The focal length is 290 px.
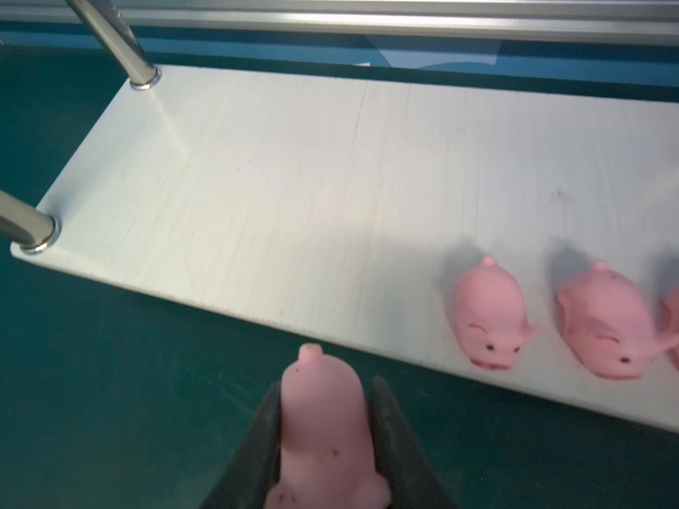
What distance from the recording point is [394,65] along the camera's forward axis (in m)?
0.325

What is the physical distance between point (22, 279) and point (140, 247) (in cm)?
18.1

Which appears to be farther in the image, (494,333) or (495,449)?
(495,449)

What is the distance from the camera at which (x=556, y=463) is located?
7.74 inches

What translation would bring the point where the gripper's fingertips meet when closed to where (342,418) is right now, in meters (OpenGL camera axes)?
(0.009, 0.004, 0.019)

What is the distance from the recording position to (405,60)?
12.51 inches

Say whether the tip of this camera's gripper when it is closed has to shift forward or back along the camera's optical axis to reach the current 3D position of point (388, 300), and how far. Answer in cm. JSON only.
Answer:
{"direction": "forward", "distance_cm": 7.3}

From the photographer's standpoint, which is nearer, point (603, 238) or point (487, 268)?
point (487, 268)

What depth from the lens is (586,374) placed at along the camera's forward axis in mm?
156

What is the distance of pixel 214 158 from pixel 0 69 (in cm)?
48.4

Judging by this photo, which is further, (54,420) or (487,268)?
(54,420)

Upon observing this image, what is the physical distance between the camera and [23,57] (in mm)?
383

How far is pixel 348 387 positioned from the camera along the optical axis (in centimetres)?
8.2

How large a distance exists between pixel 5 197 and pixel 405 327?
256mm

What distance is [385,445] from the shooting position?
0.249 feet

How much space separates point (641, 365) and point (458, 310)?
7.6 centimetres

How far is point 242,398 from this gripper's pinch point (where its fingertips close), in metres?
0.144

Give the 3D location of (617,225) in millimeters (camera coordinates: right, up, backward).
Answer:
(162, 17, -179)

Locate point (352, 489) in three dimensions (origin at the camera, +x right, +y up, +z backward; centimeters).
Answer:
(0.3, -5.4, -7.5)

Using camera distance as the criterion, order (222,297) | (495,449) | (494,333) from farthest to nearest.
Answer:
1. (495,449)
2. (222,297)
3. (494,333)

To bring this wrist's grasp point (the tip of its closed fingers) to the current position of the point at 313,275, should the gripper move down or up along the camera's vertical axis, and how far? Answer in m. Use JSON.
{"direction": "up", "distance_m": 0.033}

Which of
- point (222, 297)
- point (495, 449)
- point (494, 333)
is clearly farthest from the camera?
point (495, 449)

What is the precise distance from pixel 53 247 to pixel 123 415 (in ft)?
0.420

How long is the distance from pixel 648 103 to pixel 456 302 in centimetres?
20.5

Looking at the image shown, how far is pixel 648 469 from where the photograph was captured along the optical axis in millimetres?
194

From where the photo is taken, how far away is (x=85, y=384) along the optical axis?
0.221m

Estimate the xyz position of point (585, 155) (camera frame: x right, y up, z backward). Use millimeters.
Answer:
(162, 62, -197)
